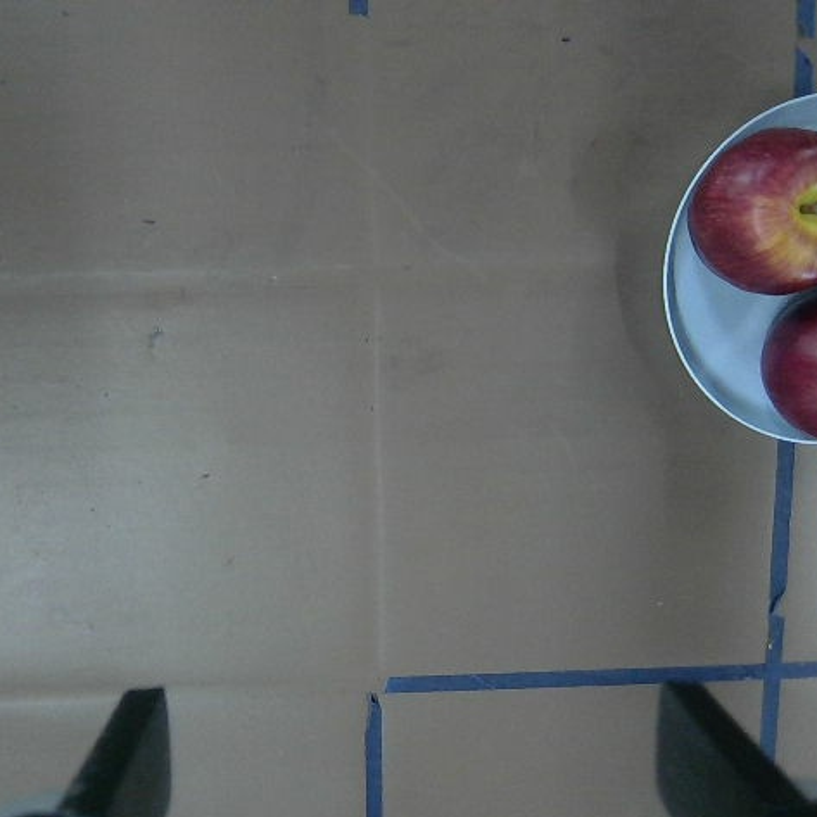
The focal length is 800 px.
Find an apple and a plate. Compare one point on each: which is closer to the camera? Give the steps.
Apple: pixel (781, 206), depth ≈ 36.9 cm
Plate: pixel (719, 323), depth ≈ 44.3 cm
Compare the depths: 36.9 < 44.3
Closer to the camera: apple
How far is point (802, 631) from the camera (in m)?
0.480
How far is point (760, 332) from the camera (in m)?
0.444
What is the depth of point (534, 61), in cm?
42.5
